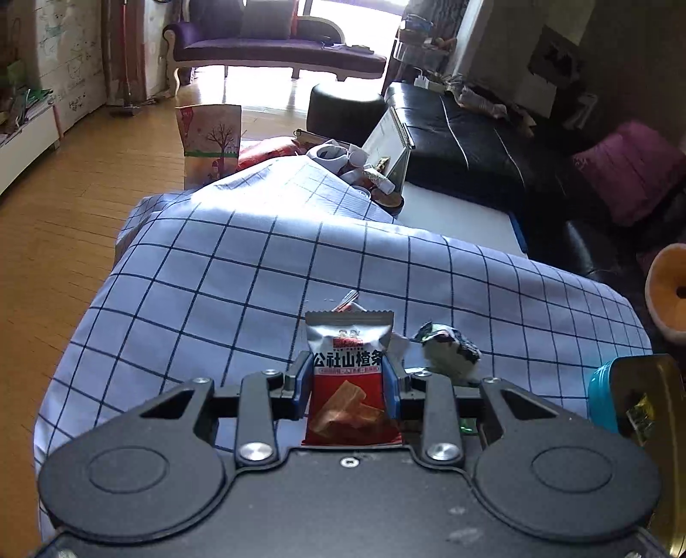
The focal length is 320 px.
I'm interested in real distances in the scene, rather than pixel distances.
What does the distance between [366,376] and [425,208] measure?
0.803m

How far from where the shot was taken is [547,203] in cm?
99.1

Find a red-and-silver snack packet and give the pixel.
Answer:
(350, 365)

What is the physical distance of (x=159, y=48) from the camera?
1490 millimetres

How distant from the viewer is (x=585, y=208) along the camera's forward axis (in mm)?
1025

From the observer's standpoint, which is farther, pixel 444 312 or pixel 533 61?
pixel 533 61

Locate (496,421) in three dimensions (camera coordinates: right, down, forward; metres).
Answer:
(0.038, 0.037, 0.073)

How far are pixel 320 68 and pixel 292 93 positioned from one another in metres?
0.363

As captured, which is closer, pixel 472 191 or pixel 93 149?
pixel 472 191

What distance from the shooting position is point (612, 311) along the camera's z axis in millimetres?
318

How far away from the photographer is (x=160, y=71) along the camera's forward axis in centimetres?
162.0

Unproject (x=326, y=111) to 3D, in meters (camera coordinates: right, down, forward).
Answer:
(-0.123, -0.806, 1.366)

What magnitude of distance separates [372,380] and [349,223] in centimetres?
18.2

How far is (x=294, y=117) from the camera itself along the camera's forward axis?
1.754 meters

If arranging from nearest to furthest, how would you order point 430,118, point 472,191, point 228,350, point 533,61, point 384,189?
point 228,350 → point 384,189 → point 472,191 → point 430,118 → point 533,61

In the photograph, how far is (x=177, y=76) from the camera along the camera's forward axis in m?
1.699

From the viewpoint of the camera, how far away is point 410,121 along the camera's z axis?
1128mm

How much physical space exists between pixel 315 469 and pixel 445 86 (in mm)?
2019

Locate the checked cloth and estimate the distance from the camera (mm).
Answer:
(215, 279), 236 mm
